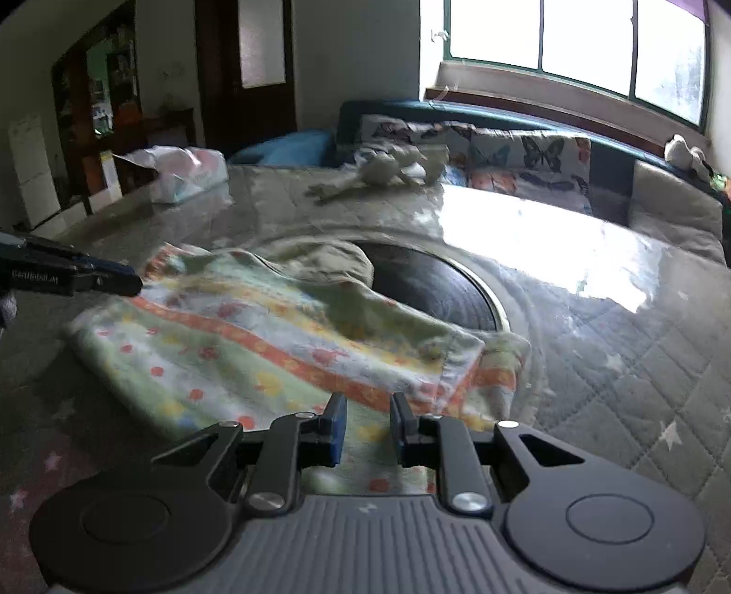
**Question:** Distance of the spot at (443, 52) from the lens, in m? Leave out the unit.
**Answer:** 1.995

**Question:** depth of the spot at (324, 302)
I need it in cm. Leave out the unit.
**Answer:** 24.2

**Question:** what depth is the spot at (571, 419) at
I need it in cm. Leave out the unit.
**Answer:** 16.9

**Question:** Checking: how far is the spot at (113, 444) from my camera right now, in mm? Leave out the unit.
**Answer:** 151

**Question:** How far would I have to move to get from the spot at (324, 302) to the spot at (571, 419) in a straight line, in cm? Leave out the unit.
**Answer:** 18.1

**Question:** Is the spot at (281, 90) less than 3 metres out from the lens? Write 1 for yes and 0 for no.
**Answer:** 1

